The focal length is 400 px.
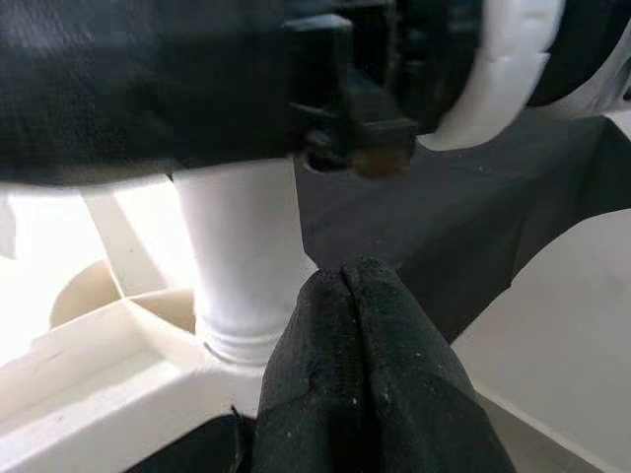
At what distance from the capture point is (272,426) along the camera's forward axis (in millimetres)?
58

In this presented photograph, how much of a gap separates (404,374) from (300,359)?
0.053ft

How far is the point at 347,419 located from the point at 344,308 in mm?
21

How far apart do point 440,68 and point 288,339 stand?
0.058m

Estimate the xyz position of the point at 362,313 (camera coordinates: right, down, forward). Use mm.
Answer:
(8, 14, 72)

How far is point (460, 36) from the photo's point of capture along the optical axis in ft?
0.243

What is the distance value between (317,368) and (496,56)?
0.214 feet

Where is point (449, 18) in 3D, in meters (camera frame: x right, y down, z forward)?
(0.024, -0.039, 0.073)

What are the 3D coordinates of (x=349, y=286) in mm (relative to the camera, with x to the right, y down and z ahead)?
(6, 11, 83)

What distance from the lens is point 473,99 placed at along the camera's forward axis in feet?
0.269

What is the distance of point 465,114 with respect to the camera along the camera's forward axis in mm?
85

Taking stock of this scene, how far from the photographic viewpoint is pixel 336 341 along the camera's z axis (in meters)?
0.065

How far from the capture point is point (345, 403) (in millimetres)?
57

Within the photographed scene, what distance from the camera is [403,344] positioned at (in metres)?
0.063

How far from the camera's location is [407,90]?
0.080m

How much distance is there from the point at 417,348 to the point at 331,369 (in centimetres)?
1.4

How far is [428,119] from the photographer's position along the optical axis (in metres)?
0.086
